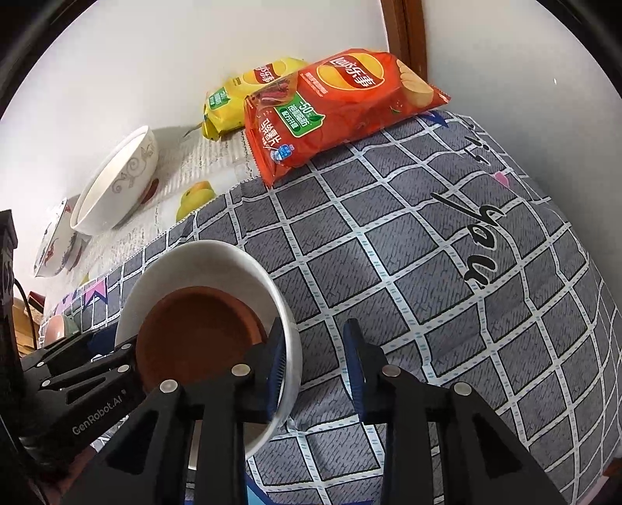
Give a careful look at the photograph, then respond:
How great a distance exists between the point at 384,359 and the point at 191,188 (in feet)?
0.810

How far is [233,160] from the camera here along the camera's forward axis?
9.54 inches

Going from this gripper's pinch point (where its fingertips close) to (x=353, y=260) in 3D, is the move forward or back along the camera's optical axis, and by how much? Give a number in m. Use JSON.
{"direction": "forward", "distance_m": 0.023}

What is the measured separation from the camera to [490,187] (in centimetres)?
14.1

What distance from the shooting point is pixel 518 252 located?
11.3cm

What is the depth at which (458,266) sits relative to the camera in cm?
12.2

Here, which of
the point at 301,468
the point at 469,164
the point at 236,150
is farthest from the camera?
the point at 236,150

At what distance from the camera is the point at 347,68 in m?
0.166

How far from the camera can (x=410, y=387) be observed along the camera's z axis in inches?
2.60

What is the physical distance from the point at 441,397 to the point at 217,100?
34.4cm

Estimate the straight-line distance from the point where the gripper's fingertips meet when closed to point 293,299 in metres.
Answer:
0.031

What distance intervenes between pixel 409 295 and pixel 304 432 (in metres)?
0.101

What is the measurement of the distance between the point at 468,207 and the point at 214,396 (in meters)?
0.179

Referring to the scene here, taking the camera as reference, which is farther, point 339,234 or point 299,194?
point 299,194

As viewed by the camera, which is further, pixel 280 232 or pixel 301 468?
pixel 280 232

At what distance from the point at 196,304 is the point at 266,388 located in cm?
7.1

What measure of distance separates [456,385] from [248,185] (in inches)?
8.42

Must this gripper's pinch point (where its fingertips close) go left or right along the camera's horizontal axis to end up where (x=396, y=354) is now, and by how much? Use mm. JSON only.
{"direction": "right", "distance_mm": 40}

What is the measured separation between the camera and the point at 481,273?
0.115 meters

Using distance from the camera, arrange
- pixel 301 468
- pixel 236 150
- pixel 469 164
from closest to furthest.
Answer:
pixel 301 468 < pixel 469 164 < pixel 236 150

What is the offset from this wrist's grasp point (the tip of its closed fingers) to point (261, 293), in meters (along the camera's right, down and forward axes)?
(-0.030, -0.021, -0.005)

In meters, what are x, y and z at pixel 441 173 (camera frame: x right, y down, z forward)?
(0.101, -0.073, 0.165)

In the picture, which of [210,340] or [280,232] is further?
[280,232]

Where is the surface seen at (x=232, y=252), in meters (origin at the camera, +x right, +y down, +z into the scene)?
(-0.042, -0.006, 0.115)

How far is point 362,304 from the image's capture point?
0.137 m

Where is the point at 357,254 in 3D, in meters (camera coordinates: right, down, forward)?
(0.027, -0.007, 0.153)

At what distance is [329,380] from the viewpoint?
119 mm
